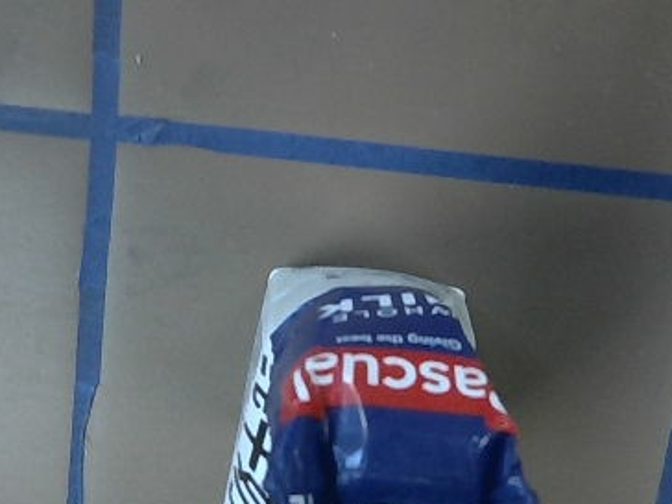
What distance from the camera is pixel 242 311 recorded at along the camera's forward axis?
1.093ft

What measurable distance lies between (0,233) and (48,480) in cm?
10.4

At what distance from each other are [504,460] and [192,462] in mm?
211

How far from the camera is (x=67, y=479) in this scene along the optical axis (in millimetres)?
346

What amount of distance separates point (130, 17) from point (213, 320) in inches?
4.62

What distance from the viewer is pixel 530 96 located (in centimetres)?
31.8

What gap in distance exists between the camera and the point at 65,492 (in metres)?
0.347

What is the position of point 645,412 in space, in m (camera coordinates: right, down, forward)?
(0.123, 0.064, 0.337)

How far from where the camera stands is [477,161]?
0.322 meters

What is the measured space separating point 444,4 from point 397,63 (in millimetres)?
26

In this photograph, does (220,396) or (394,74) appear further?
(220,396)

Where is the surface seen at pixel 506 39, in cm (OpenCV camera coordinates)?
(6.2, -7.7, 31.5)

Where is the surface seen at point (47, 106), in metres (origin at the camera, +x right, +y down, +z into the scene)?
(-0.108, -0.055, 0.321)

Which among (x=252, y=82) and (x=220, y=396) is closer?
(x=252, y=82)

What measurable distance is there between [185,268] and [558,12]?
0.551 ft

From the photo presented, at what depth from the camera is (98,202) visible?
0.327 meters

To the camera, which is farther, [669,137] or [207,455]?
[207,455]

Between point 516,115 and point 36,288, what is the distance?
0.196m

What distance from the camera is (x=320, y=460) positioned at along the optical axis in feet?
0.520

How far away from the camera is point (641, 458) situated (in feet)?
1.117

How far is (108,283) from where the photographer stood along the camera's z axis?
0.333m
